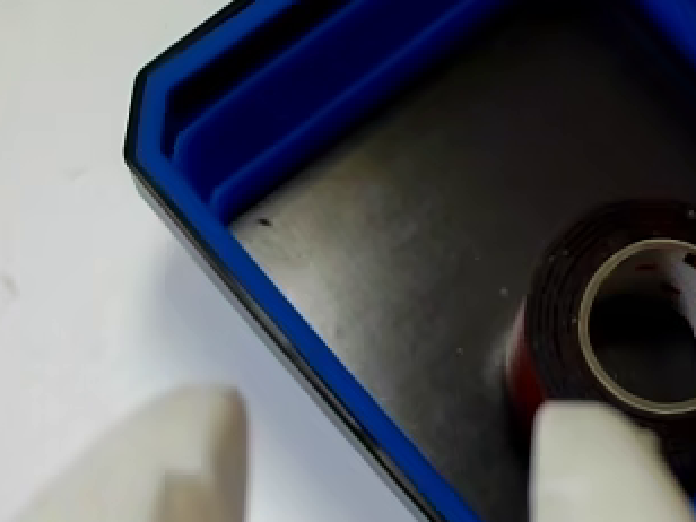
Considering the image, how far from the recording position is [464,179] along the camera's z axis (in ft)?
0.865

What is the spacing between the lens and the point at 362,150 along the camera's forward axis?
10.77 inches

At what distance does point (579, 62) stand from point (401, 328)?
6.29 inches

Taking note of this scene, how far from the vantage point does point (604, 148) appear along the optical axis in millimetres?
257

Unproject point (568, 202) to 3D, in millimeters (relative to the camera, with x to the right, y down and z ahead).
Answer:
(106, -28, 254)

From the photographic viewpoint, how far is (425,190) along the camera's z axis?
0.870ft

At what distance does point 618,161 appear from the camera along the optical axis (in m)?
0.255

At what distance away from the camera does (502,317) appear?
0.808ft

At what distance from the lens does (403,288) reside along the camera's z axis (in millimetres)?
256

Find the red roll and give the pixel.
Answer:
[647,340]

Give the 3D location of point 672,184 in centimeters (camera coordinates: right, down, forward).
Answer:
(15.6, -3.7, 24.9)

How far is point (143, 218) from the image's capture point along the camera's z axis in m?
0.284
